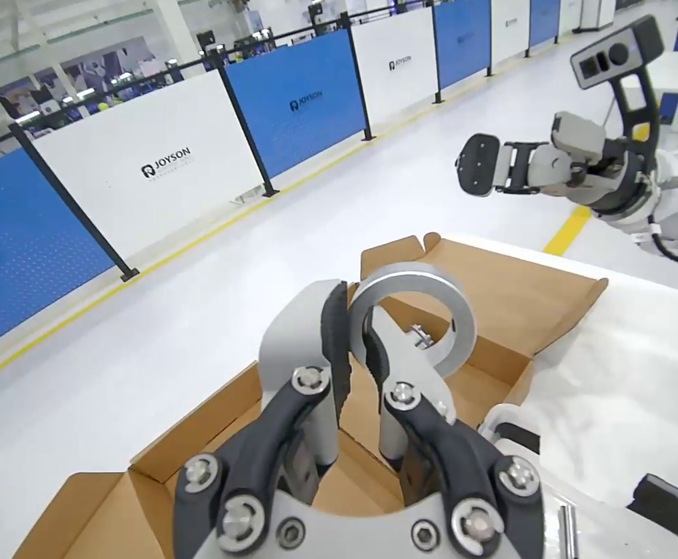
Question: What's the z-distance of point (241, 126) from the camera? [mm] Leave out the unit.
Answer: 2900

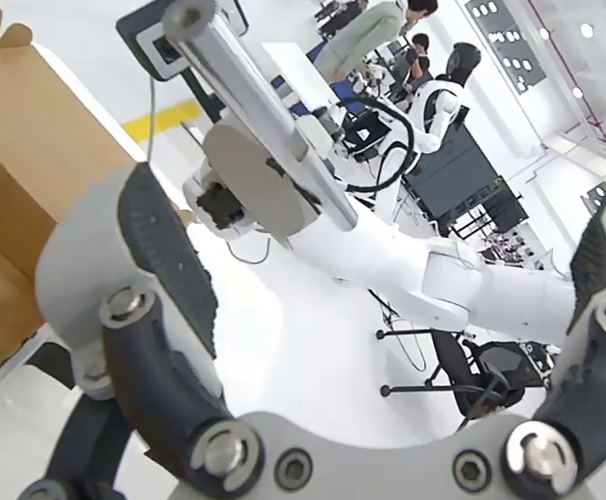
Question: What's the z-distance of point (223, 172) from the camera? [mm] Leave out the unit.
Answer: 193

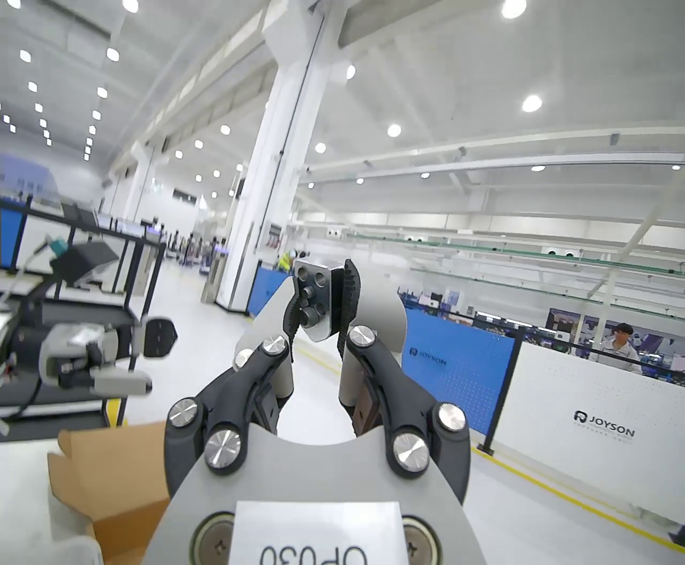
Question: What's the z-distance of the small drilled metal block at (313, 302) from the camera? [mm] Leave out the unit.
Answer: 123

